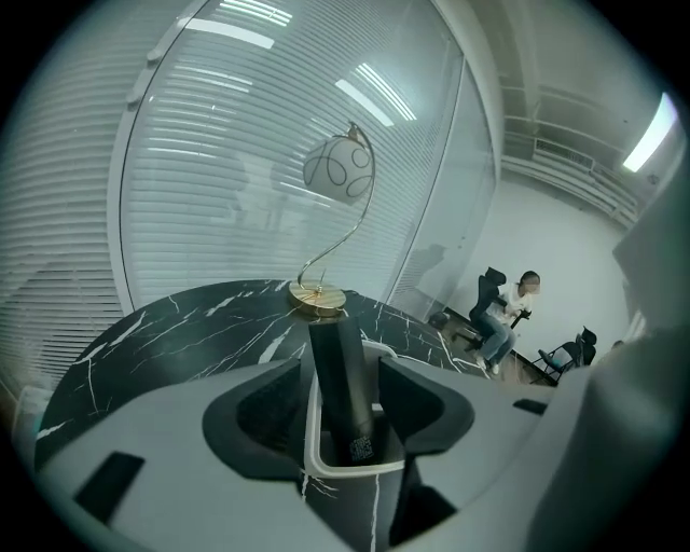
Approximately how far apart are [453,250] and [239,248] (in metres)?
1.698

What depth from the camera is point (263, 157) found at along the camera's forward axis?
12.06 inches

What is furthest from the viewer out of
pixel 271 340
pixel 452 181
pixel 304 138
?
pixel 452 181

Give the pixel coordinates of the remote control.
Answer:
(343, 383)

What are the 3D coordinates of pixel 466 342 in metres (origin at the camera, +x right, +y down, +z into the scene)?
(1.576, 0.857, 1.745)

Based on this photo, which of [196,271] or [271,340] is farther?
[196,271]

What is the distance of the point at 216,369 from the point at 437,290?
186.3 centimetres

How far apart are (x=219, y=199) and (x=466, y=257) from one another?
8.511ft

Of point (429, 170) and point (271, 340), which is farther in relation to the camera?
point (429, 170)

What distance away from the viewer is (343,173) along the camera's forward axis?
23.1 centimetres

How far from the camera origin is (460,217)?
3.967 ft

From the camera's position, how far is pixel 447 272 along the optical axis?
5.249 feet

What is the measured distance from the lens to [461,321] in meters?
2.323

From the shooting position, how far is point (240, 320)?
0.261 meters

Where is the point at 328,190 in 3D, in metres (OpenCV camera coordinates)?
(-0.027, -0.142, 0.249)

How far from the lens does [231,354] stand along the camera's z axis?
0.195 meters

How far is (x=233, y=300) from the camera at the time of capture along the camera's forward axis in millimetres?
301

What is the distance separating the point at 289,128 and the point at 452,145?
38.03 inches
